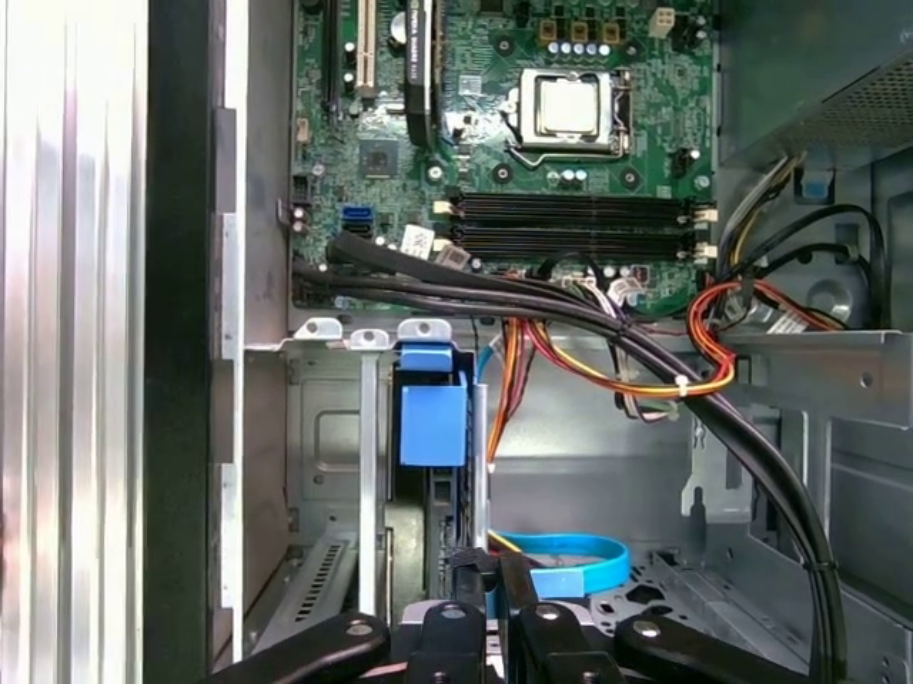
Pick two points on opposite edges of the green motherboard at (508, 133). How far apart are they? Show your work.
True size ≈ 24.5 cm
Opposite edges: (293, 133), (713, 133)
Apparent size = 713 - 293 = 420 px
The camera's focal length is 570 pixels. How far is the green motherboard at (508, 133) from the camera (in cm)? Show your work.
Depth = focal length * true size / apparent size = 570 * 24.5 / 420 = 33.2 cm
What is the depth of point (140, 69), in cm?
33.0
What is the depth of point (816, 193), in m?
0.342
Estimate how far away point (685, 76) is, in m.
0.331
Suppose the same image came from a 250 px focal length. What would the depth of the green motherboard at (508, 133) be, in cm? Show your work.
Depth = focal length * true size / apparent size = 250 * 24.5 / 420 = 14.6 cm
